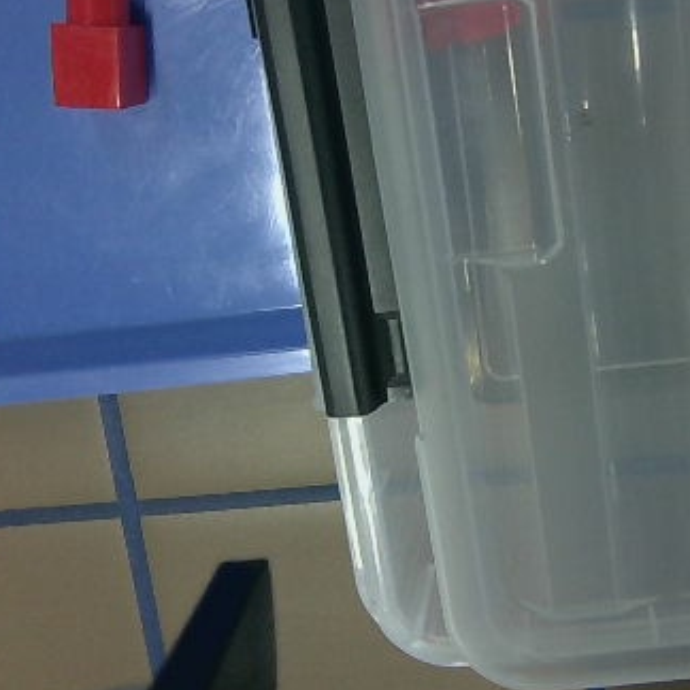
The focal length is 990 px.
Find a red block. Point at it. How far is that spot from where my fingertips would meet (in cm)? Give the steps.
Where the fingertips would meet: at (567, 577), depth ≈ 16.0 cm
Red block: at (96, 56), depth ≈ 44.2 cm
Forward = object depth − fingertip depth = 44.2 − 16.0 = 28.2 cm
Right of the fingertips ≈ -18.9 cm
Down from the fingertips ≈ -13.2 cm
Distance = √(forward² + right² + down²) = √(28.2² + (-18.9)² + (-13.2)²) = 36.4 cm
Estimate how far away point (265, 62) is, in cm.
29.7
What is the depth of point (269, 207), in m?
0.488
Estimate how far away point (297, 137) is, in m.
0.301
